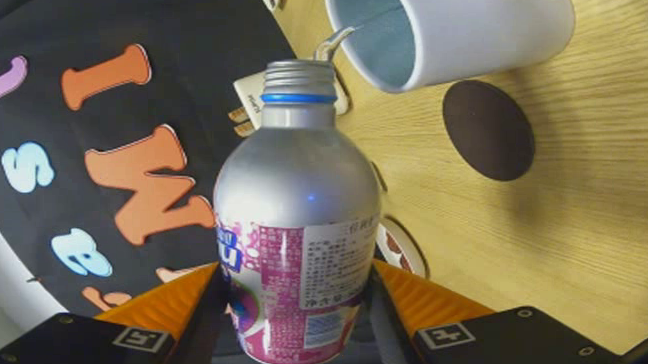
> From where this photo was taken, how far away is the cup at x=451, y=14?
(A) 104 mm
(B) 193 mm
(A) 104 mm
> Of the bottle at x=296, y=219 and the dark round coaster at x=488, y=130, which lies nearer to the camera?
(A) the dark round coaster
(B) the bottle
(B) the bottle
> Measure the straight-line distance from the bottle at x=296, y=219 to the spot at pixel x=110, y=35.
(A) 1756 mm
(B) 3224 mm
(C) 956 mm
(C) 956 mm
> Depth check: which is nearer the camera, the spot at pixel x=289, y=273 or the spot at pixel x=110, y=294?
(A) the spot at pixel x=289, y=273
(B) the spot at pixel x=110, y=294
(A) the spot at pixel x=289, y=273
> Compute the depth of the spot at pixel x=539, y=241 in camera coordinates.
(A) 410 mm
(B) 225 mm
(B) 225 mm
